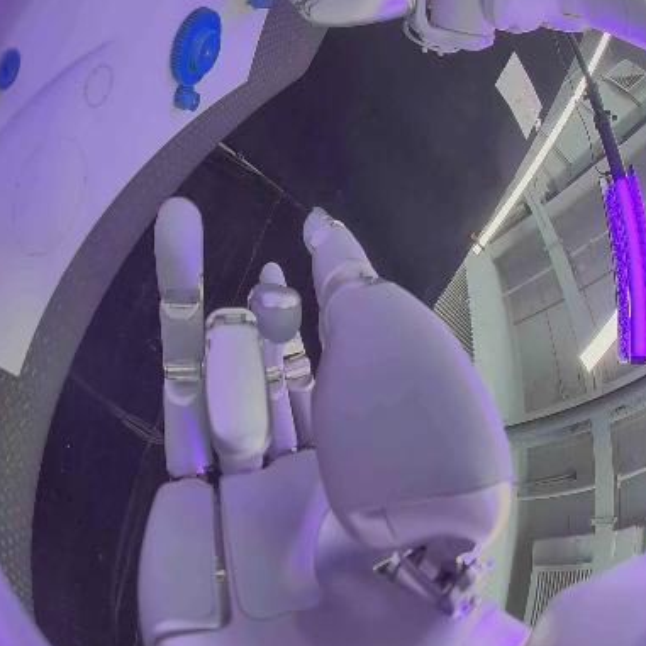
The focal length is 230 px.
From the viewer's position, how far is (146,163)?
0.166 meters

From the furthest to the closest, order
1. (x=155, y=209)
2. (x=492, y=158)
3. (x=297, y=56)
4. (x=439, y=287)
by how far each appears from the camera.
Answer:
(x=439, y=287)
(x=492, y=158)
(x=297, y=56)
(x=155, y=209)

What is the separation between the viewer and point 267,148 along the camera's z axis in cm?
79.4

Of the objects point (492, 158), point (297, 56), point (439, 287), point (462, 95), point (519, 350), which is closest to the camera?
point (297, 56)

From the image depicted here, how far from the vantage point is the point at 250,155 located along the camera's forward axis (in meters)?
0.799

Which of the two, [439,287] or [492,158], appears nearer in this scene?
[492,158]

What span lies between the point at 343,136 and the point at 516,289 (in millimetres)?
2908

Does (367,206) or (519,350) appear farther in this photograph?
(519,350)

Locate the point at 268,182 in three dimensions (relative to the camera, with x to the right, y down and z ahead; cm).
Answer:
(-21.9, -44.1, 82.2)

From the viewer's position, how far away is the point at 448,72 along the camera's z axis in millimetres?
622

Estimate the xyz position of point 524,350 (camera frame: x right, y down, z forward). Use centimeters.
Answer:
(238.9, 28.8, 205.8)

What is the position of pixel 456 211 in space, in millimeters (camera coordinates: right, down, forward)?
(643, -432, 930)

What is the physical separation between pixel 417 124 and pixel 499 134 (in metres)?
0.438

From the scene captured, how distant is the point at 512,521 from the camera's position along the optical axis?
1260 millimetres

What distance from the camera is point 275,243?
0.809 meters

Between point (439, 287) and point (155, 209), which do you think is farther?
point (439, 287)

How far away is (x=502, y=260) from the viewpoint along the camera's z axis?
2533 mm

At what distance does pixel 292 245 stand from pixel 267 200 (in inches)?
6.72

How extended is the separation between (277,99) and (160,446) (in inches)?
40.94

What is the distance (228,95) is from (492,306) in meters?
2.642

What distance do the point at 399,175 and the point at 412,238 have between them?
25.5 centimetres

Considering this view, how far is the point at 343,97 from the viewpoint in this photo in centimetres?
71.1

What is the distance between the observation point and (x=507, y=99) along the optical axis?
2.057 feet
